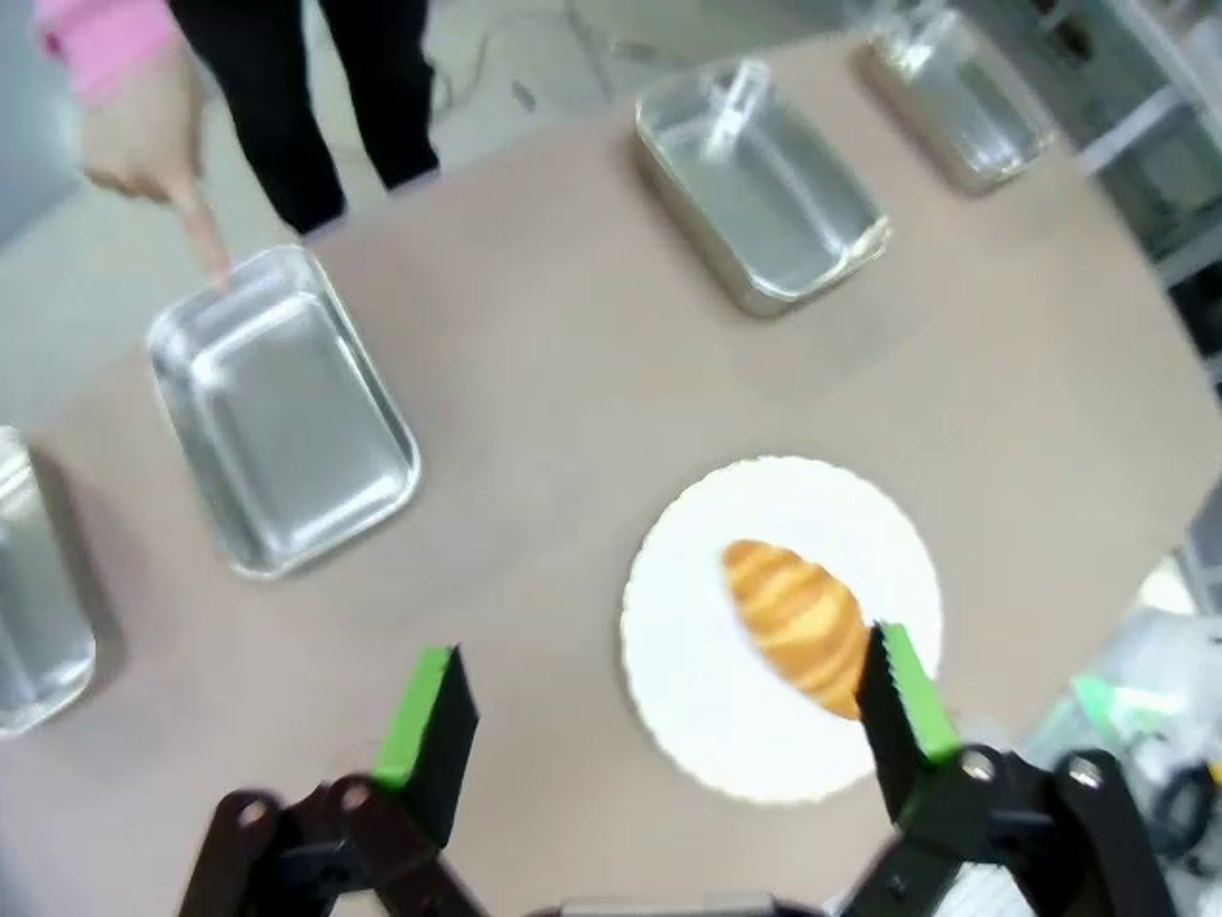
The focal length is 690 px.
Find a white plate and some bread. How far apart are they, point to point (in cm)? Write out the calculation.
White plate: at (711, 698), depth ≈ 41.5 cm
Bread: at (799, 616), depth ≈ 39.9 cm
Gap in the image plane ≈ 7.5 cm
Depth gap = 41.5 − 39.9 = 1.6 cm
Distance = √(gap in the image plane² + depth gap²) = √(7.5² + 1.6²) = 7.7 cm
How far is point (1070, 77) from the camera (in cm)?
205.8
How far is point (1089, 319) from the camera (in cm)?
53.8
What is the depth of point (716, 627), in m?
0.427
